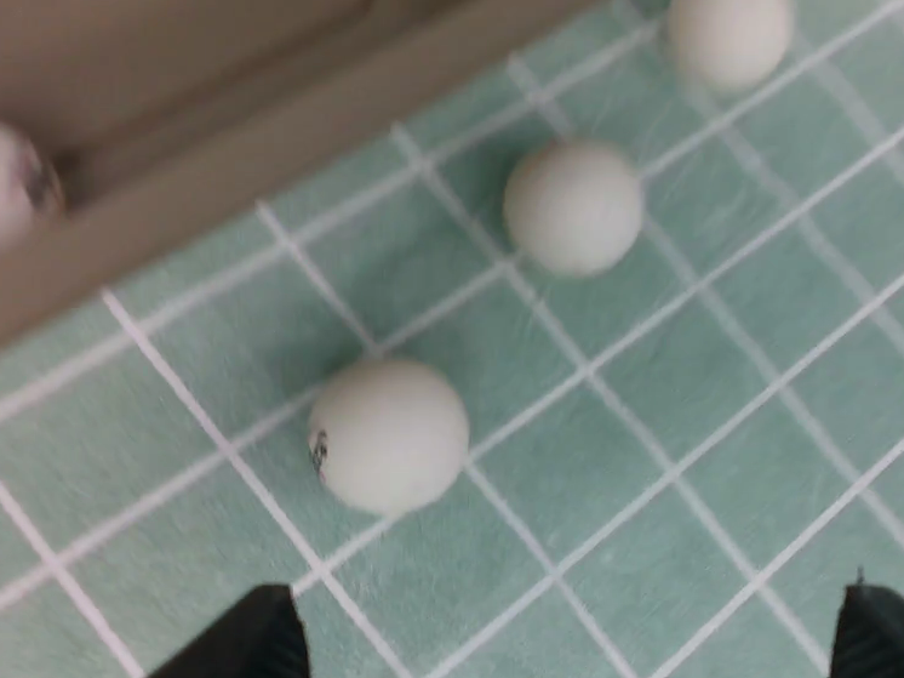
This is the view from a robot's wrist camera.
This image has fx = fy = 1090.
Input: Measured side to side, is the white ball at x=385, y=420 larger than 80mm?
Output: No.
